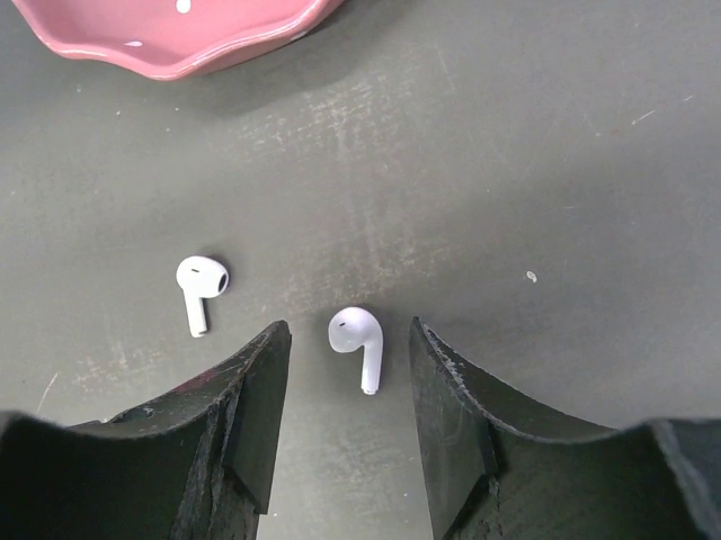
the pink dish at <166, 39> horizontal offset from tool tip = left 7.0 cm
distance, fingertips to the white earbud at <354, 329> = 0.6 cm
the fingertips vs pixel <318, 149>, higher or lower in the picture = lower
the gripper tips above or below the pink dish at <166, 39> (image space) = below
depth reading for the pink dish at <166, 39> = 16.6 cm
